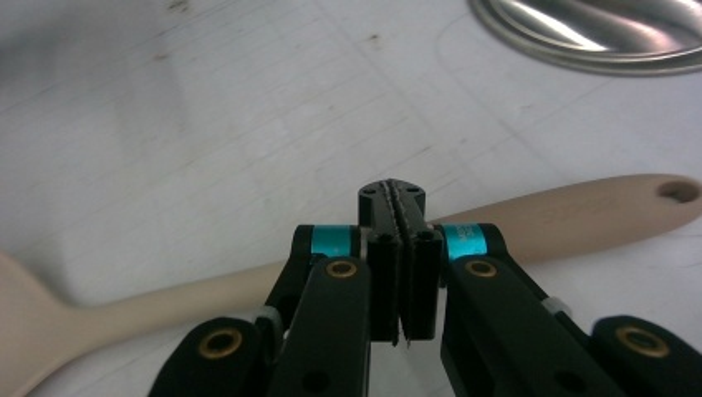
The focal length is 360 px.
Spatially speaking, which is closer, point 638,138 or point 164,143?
point 638,138

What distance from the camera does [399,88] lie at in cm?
17.2

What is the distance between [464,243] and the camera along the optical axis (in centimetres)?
8.0

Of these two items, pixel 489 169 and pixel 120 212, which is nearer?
pixel 489 169

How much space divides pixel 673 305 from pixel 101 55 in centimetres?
32.4

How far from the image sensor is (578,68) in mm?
156

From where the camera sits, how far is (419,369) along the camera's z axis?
0.112 meters

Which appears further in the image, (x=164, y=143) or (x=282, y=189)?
(x=164, y=143)

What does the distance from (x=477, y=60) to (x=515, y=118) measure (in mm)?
39

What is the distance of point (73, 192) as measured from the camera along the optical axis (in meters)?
0.183

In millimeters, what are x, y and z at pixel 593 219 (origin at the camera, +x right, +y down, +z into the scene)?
(73, 6, 108)

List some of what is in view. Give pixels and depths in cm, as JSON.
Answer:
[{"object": "ladle", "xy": [580, 215], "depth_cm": 10.9}]

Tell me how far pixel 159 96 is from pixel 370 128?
0.130m

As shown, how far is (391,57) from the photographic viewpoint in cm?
18.4

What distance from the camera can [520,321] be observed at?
5.6 centimetres

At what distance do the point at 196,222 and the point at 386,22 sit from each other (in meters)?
0.145

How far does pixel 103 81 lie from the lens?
226 mm

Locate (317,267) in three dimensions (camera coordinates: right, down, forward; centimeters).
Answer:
(-0.7, 1.4, 7.1)
